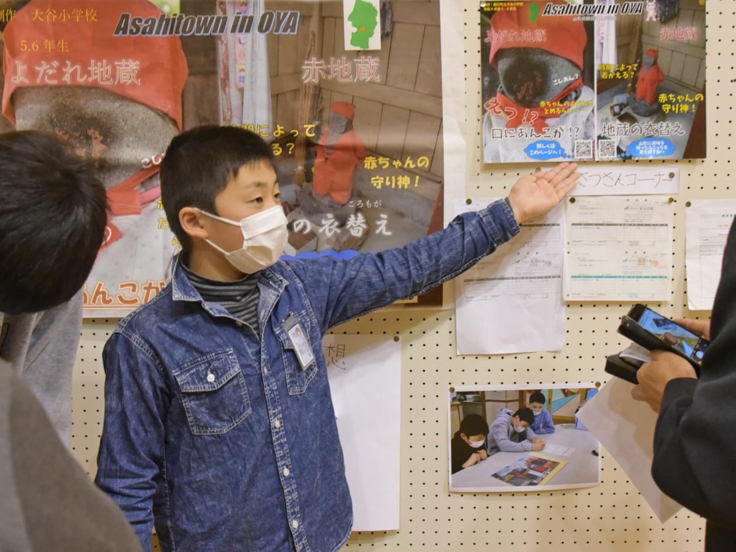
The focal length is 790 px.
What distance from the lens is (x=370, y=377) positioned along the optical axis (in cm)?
188

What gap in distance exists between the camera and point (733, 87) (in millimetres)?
1786

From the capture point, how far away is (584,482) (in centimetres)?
189

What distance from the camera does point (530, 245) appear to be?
1837 millimetres

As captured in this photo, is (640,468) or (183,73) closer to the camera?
(640,468)

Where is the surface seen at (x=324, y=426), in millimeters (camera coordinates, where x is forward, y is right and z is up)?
(1663, -88, -311)

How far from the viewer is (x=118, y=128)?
187cm

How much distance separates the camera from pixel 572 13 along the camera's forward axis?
1.78 meters

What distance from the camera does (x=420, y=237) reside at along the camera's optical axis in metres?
1.84

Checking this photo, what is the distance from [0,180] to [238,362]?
553 millimetres

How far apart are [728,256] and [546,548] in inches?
44.0

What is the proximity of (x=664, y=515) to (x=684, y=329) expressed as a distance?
378mm

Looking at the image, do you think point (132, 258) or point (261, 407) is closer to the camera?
point (261, 407)

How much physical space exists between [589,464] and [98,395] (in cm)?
118

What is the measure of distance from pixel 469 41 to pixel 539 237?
48 cm

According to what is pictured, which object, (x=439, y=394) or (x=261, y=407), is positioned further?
(x=439, y=394)

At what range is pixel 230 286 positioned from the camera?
1.60m

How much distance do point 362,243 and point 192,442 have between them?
0.59 metres

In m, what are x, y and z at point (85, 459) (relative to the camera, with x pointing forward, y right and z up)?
(1.95, -0.67, -0.43)

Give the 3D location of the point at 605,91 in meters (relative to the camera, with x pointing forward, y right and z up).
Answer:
(1.79, 0.55, 0.42)

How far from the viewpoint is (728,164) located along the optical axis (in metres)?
1.81
